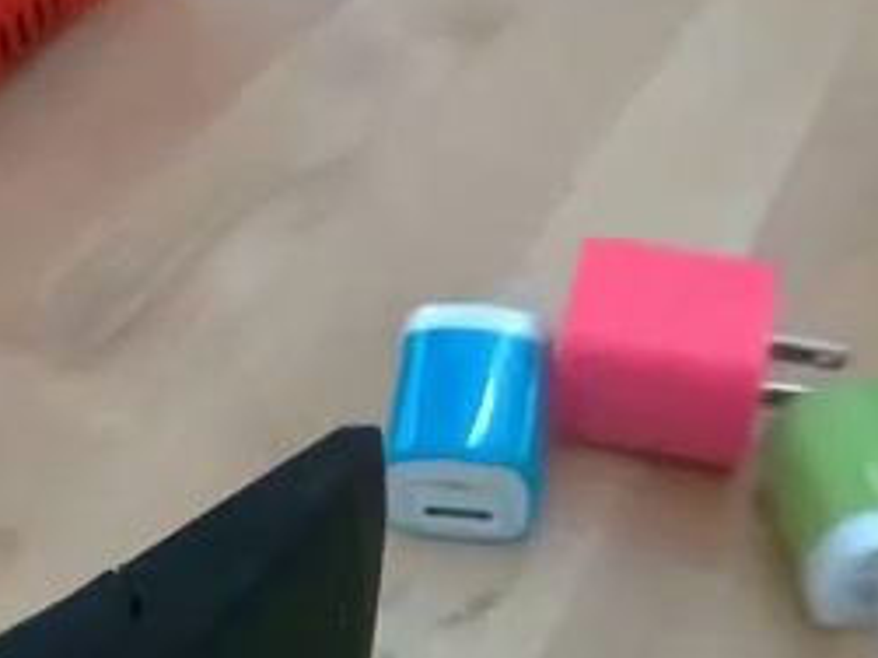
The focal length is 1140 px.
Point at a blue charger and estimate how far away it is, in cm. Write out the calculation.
Pixel: (466, 390)
Edges: (466, 306), (466, 537)
Apparent size = 537 - 306 = 231 px
True size ~ 4.3 cm
Depth = focal length * true size / apparent size = 1140 * 4.3 / 231 = 21.2 cm
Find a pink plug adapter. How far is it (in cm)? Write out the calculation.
Pixel: (669, 344)
Edges: (678, 461), (718, 258)
Apparent size = sqrt((718 - 678)**2 + (461 - 258)**2) = 207 px
True size ~ 4.1 cm
Depth = focal length * true size / apparent size = 1140 * 4.1 / 207 = 22.6 cm
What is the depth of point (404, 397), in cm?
20.5
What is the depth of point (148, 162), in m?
0.283
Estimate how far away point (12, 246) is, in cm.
26.2
